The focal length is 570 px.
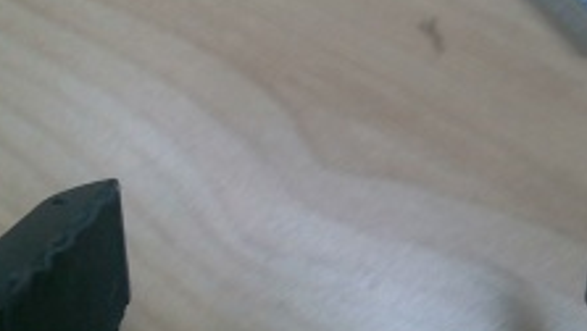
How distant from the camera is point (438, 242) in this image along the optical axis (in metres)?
0.125

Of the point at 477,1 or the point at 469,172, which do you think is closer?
the point at 469,172

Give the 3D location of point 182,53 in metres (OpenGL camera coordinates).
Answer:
(-0.029, 0.029, -0.152)

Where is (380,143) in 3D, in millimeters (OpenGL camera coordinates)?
(21, 5, -136)

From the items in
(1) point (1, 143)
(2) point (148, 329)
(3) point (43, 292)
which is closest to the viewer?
(3) point (43, 292)

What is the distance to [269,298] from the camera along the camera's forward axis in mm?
121

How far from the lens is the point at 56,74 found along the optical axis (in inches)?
5.93

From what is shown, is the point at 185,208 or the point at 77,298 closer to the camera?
the point at 77,298

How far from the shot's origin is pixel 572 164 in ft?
0.431

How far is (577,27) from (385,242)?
7.6 cm

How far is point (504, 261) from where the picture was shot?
0.122 meters

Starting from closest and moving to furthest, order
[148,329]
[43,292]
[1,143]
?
[43,292]
[148,329]
[1,143]

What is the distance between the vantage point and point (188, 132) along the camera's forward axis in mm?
140

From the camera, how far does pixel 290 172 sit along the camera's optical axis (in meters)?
0.134

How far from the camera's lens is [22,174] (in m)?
0.137

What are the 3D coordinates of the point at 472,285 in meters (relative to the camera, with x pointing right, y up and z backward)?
(0.038, -0.025, -0.120)

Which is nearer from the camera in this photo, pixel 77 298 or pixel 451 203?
pixel 77 298

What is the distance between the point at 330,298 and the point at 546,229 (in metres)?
0.050

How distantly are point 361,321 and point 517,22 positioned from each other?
0.296 feet

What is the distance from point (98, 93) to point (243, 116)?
38mm

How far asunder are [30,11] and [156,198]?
0.072 metres

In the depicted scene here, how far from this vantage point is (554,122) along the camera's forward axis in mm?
137

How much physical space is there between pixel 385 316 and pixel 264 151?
48mm
